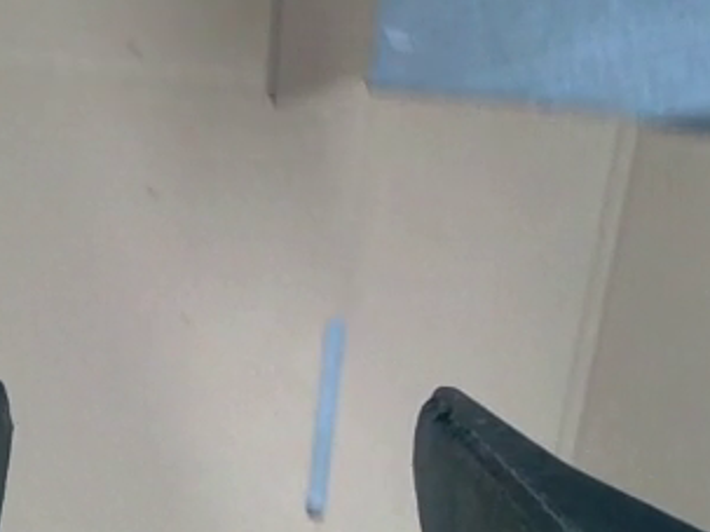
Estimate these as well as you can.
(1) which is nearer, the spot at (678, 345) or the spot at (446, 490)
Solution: The spot at (446, 490)
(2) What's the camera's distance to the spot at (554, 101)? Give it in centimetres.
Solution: ~25 centimetres
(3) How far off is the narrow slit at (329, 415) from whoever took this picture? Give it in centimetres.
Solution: ~28 centimetres
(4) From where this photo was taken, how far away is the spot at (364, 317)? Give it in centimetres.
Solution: ~27 centimetres
